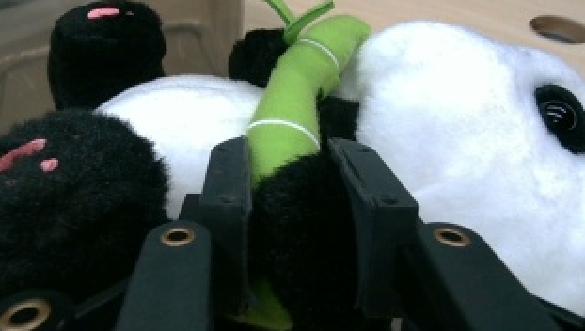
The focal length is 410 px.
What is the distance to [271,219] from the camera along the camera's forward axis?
3.21 inches

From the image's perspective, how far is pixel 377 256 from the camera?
0.245 ft

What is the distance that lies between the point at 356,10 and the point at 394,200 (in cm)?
36.1

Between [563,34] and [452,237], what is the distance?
1.325 ft

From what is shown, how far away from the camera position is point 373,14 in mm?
393

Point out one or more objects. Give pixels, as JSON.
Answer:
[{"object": "green bamboo stalk", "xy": [292, 108]}]

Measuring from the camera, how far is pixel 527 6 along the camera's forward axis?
1.343ft

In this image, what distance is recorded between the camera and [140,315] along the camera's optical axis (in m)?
0.049

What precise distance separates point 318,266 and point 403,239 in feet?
0.059

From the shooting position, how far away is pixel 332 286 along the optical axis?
3.29 inches

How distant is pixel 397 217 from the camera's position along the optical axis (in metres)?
0.072

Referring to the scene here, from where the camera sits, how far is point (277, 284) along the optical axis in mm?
81

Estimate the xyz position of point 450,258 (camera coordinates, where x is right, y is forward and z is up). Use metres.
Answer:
(0.023, 0.065, -0.014)

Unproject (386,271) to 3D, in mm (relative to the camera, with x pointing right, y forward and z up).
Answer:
(17, 76, -19)

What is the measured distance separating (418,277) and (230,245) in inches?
1.22
